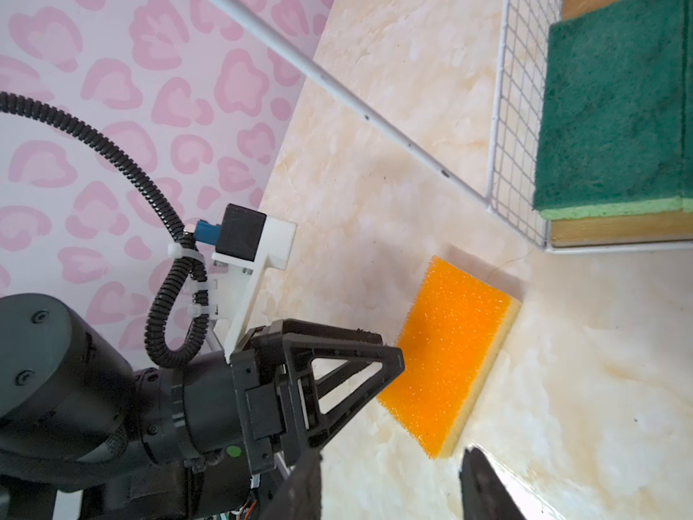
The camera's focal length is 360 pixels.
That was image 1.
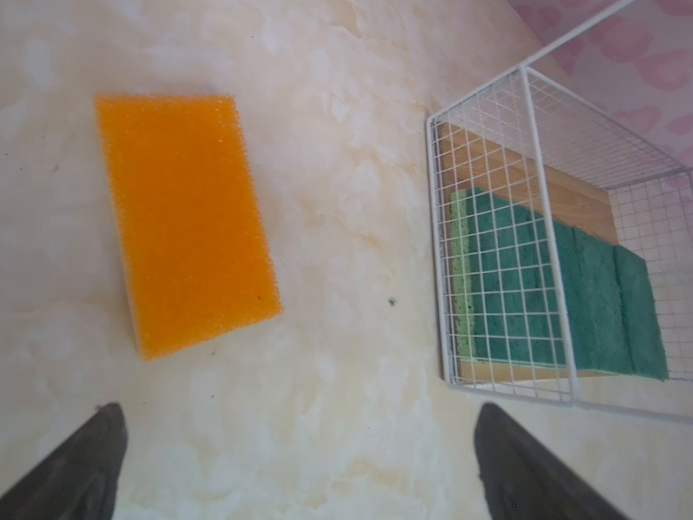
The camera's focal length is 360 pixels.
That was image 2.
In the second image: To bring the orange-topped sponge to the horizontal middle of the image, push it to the right.
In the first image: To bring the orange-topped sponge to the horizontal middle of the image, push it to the left.
